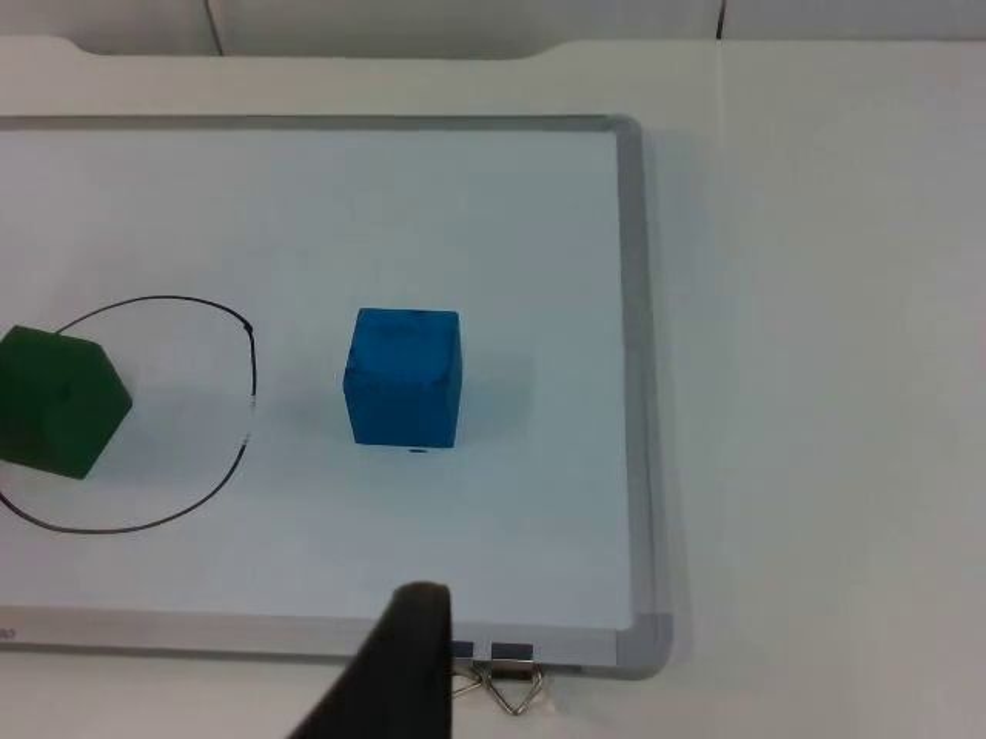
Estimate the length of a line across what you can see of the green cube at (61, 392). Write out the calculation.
True size ≈ 6.7 cm
Endpoints: (45, 470), (73, 337)
Size in pixels = √((73 - 45)² + (470 - 337)²) = 136 px
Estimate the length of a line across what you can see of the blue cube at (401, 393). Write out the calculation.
True size ≈ 6.8 cm
Endpoints: (400, 445), (405, 309)
Size in pixels = √((405 - 400)² + (445 - 309)²) = 136 px
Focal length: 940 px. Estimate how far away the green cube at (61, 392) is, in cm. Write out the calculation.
Distance = focal length · true size / size in pixels = 940 · 6.7 / 136 = 46.3 cm
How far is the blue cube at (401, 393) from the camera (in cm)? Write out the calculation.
Distance = focal length · true size / size in pixels = 940 · 6.8 / 136 = 47.0 cm
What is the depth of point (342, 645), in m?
0.41
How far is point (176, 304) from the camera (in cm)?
55.2
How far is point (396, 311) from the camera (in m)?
0.47
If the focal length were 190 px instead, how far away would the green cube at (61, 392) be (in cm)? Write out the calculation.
Distance = focal length · true size / size in pixels = 190 · 6.7 / 136 = 9.4 cm
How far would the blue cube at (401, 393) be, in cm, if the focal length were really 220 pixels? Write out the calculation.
Distance = focal length · true size / size in pixels = 220 · 6.8 / 136 = 11.0 cm
